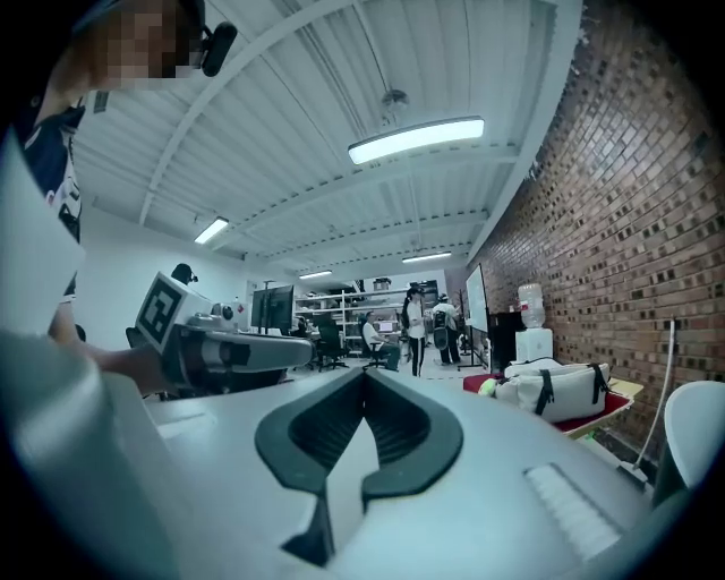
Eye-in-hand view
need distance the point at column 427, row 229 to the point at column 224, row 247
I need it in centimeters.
roughly 461.1 centimeters
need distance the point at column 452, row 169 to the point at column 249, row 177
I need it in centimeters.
roughly 261.0 centimeters
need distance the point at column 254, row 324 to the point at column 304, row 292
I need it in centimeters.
roughly 229.1 centimeters
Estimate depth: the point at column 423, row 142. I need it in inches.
roughly 44.1 inches
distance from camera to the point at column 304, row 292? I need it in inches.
roughly 194.3 inches
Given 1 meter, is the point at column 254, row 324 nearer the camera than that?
no
